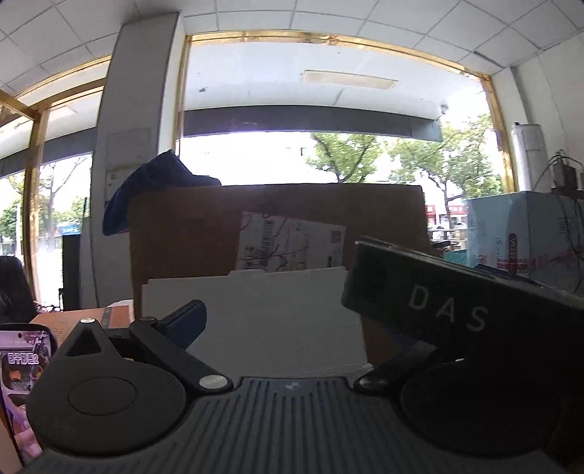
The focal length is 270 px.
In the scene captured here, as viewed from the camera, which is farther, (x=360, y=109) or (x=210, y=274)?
(x=360, y=109)

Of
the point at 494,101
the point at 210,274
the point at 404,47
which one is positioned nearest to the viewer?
the point at 210,274

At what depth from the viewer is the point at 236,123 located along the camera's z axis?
137.58 inches

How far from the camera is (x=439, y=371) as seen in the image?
0.060 metres

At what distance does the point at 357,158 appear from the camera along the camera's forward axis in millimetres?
3894

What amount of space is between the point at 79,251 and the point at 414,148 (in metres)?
4.614

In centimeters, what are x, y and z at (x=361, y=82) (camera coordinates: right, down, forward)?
(87.4, -196.9, 300.0)

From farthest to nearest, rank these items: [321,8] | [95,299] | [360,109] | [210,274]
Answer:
[360,109] → [321,8] → [95,299] → [210,274]

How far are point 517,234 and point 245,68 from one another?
308.8 centimetres

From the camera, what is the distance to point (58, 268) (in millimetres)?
1948

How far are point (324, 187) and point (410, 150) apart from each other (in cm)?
428.9

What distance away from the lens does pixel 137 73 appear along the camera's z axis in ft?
4.668

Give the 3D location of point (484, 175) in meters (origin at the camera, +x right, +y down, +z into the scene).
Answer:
(2.872, -0.932, 3.285)

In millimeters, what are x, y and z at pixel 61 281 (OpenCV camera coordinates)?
(-2233, 424, 1897)

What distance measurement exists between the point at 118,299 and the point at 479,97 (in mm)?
4460

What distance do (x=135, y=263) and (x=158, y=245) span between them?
4.1 cm

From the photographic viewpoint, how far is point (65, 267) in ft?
5.469

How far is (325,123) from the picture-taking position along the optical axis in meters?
3.727

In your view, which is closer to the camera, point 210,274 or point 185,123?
point 210,274

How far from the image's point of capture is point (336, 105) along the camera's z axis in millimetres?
3727

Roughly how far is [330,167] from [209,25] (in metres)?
2.590

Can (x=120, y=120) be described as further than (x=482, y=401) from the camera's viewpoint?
Yes

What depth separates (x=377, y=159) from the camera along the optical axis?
393.9 cm
